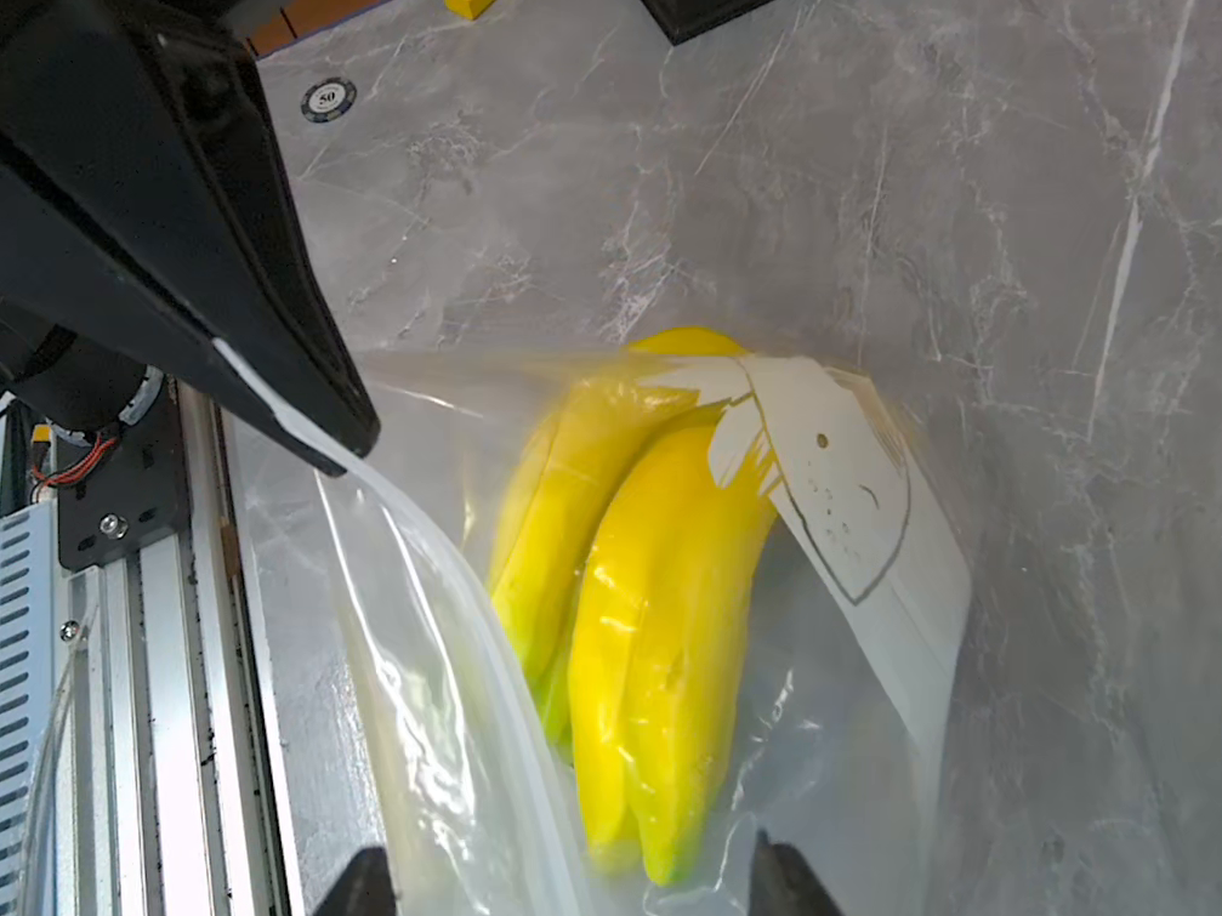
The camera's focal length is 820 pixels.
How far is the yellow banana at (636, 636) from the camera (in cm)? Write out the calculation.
Actual size ≈ 5.2 cm
Edges: (574, 624), (743, 657)
Apparent size = √((743 - 574)² + (657 - 624)²) = 172 px
Distance from the camera = focal length × actual size / apparent size = 820 × 5.2 / 172 = 24.8 cm
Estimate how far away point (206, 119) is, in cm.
15.2
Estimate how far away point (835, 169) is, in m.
0.45
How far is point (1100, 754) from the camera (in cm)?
30.3
